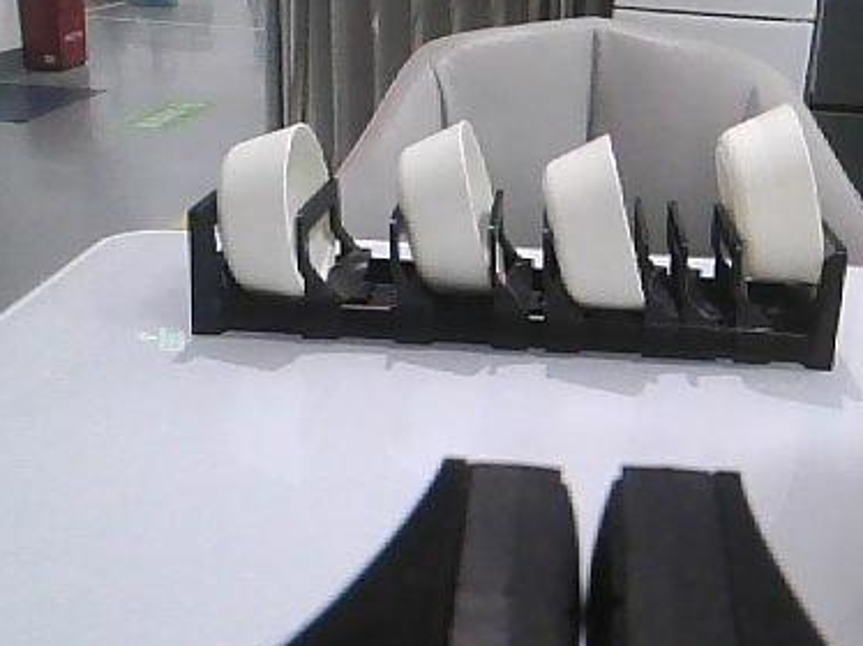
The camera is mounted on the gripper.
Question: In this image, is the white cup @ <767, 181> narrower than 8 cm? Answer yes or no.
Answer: yes

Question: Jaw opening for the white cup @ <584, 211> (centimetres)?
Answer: ~4.6 cm

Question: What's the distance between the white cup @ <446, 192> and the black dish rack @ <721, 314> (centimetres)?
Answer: ~19.4 cm

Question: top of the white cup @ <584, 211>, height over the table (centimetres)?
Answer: ~11.8 cm

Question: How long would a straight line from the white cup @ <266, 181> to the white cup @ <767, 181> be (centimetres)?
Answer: ~30.6 cm

